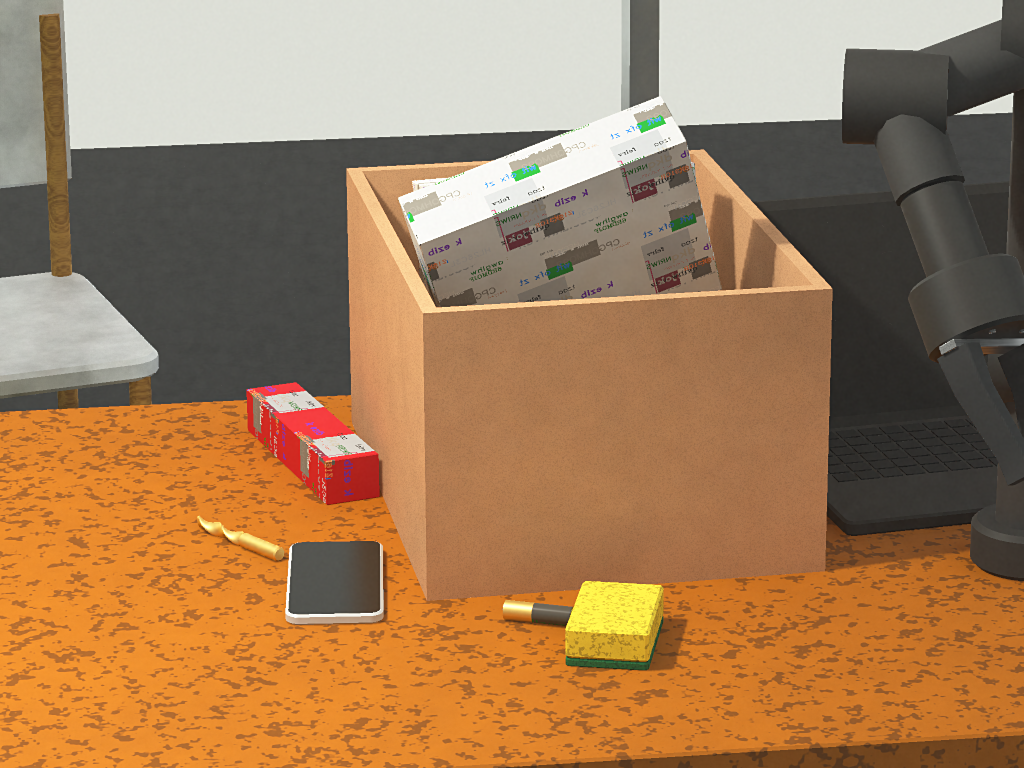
The camera is separated from the sponge at (614, 625) by eight feet.
In this image, the depth of the phone at (335, 583) is roughly eight feet.
The depth of the box at (313, 443) is nine feet.
From the camera's viewpoint, the closer of point (49, 628) and point (920, 365) is point (49, 628).
